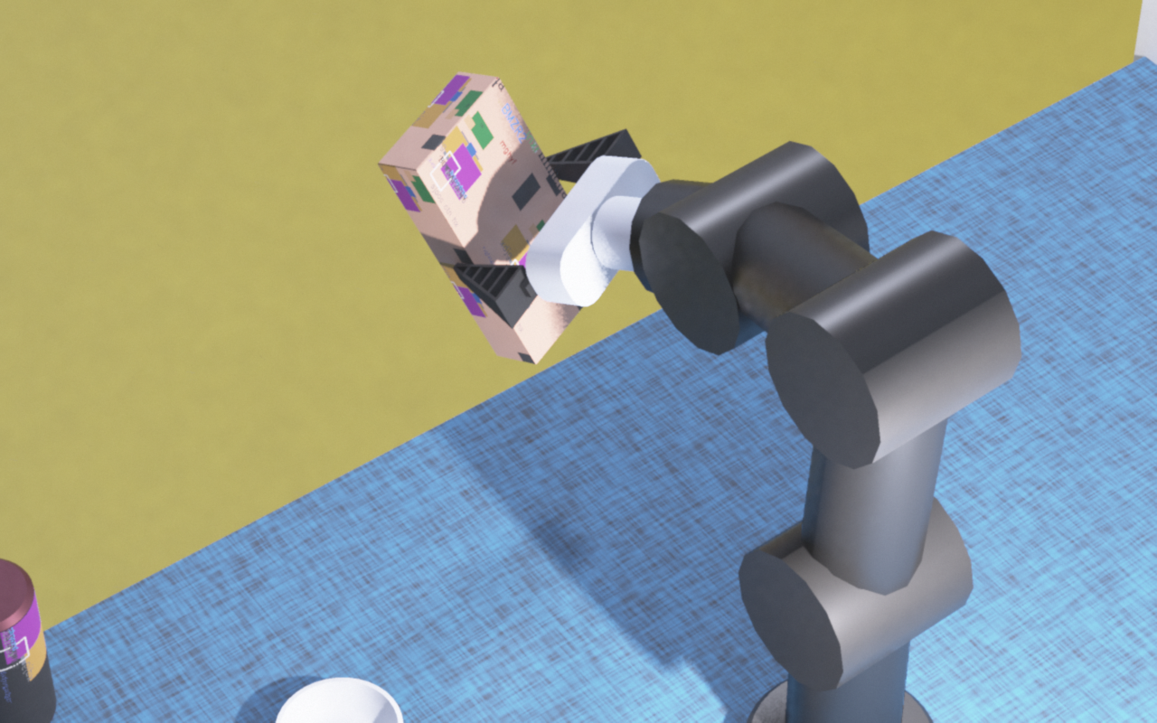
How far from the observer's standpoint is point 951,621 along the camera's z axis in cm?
214.1

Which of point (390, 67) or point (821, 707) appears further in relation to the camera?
point (390, 67)

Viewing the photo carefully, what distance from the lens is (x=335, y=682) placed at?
2081 millimetres

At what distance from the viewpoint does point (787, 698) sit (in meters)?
1.991

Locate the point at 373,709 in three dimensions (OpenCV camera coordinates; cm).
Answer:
(-13.5, 22.9, 207.8)

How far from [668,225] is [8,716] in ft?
1.781

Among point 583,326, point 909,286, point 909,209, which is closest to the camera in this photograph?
point 909,286

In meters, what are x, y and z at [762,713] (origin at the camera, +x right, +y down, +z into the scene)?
(0.119, 0.228, 2.043)

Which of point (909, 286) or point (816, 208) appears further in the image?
point (816, 208)

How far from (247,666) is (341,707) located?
77 mm

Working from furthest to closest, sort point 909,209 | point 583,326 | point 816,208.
point 583,326, point 909,209, point 816,208

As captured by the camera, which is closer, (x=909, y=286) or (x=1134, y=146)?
(x=909, y=286)

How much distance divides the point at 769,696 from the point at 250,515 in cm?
118.7

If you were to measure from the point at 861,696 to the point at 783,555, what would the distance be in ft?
0.411

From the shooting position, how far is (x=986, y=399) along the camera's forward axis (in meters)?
2.285

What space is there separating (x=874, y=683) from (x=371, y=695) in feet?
1.152

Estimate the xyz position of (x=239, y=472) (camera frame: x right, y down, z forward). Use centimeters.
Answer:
(-34.3, 11.2, 319.0)

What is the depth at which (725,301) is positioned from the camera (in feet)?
6.215

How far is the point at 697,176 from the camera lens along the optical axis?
3.494 metres

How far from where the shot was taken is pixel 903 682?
77.05 inches

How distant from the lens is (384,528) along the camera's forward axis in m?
2.203

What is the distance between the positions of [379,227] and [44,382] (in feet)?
1.343

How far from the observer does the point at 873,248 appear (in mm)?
2396
